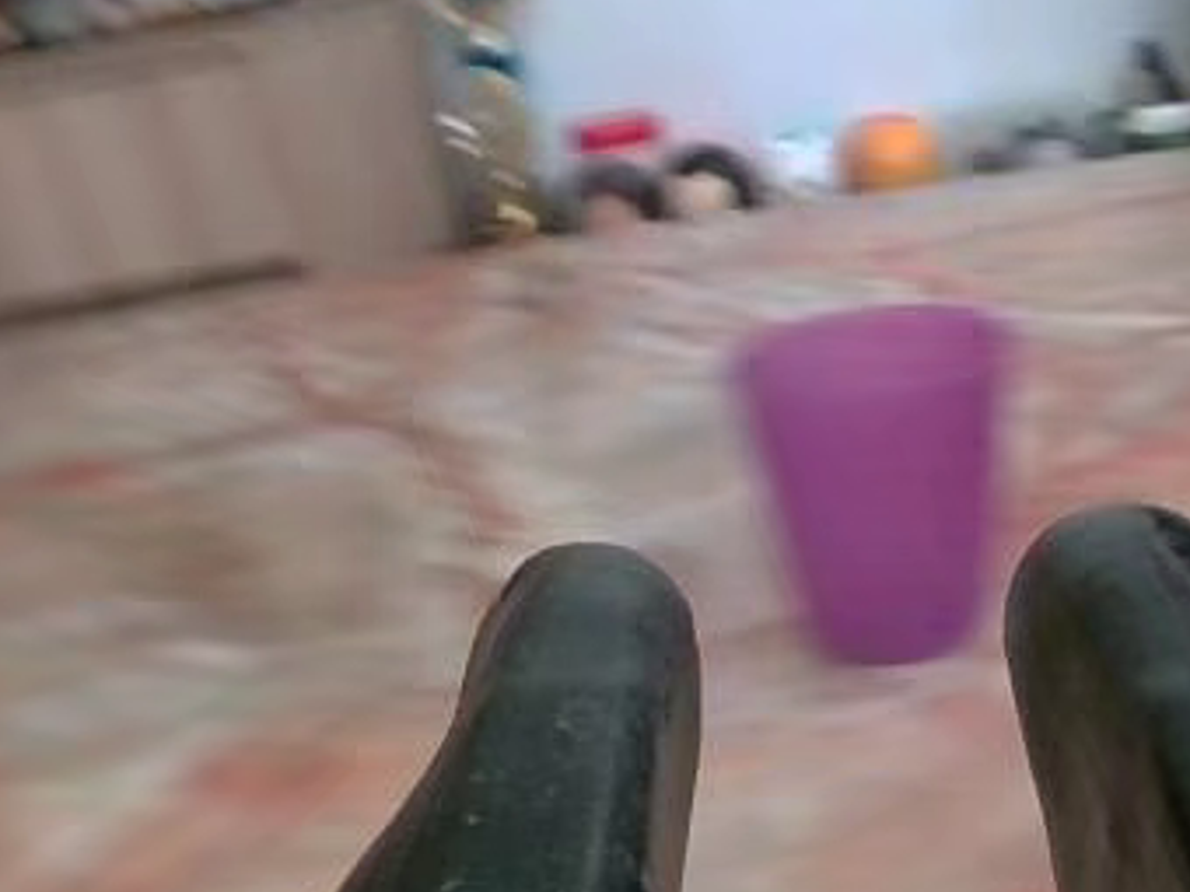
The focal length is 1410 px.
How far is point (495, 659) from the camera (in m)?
0.09
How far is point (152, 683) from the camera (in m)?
0.44
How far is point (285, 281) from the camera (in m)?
1.08
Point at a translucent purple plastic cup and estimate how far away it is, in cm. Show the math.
Pixel: (880, 477)
Opposite edges: (764, 486), (995, 486)
Span in the image = 995 − 764 = 231 px
Actual span ≈ 6.0 cm
Depth = focal length × actual span / span in the image = 1410 × 6.0 / 231 = 36.6 cm
